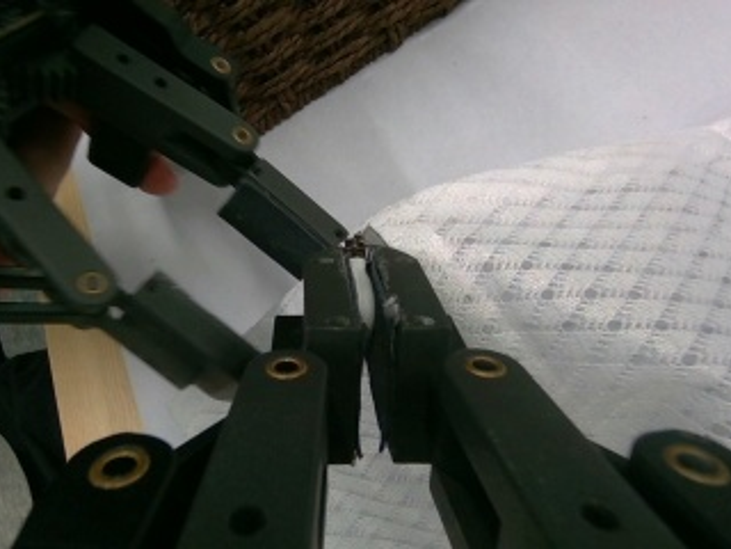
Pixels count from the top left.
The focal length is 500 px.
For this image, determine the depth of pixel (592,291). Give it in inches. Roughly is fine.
Approximately 5 inches.
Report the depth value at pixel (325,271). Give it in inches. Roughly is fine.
It's about 4 inches away.
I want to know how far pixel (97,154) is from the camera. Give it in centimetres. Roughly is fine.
About 14 centimetres from the camera.
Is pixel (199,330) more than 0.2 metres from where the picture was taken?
nope
